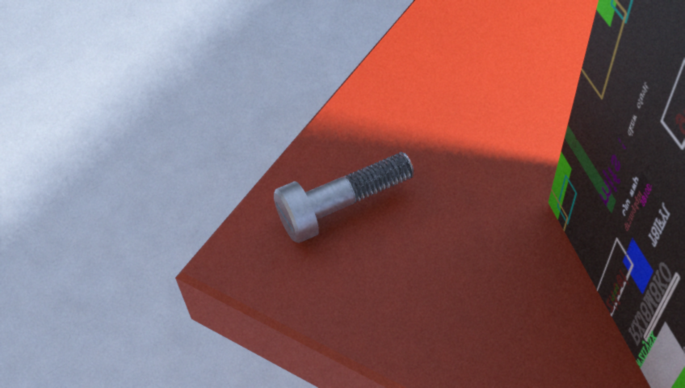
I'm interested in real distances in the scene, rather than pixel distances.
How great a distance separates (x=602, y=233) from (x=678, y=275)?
0.037 meters

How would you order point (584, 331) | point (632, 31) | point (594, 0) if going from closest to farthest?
point (632, 31), point (584, 331), point (594, 0)

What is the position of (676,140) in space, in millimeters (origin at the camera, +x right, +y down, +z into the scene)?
(76, -12, 172)

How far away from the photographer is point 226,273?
9.57 inches

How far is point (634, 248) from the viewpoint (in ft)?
0.663

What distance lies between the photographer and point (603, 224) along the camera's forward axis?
0.217 meters

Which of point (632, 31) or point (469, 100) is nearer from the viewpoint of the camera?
point (632, 31)

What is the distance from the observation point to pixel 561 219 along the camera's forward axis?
247mm

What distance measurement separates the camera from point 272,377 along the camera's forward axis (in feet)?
2.994

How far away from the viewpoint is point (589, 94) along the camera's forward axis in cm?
20.8

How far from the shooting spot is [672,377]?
0.197 m

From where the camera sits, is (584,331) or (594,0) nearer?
(584,331)

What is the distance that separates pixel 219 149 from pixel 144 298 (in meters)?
0.275

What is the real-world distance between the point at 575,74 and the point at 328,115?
9.8 centimetres

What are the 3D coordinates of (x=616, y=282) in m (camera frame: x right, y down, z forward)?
(0.079, 0.025, 0.217)

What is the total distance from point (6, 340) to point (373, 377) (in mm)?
875

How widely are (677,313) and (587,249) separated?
46 mm

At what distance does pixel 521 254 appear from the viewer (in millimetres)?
242

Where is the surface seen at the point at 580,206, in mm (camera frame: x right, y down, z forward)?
(72, 4, 230)

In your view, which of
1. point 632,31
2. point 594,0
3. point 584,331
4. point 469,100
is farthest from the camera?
point 594,0

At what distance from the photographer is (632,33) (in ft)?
0.591

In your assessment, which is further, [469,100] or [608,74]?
[469,100]
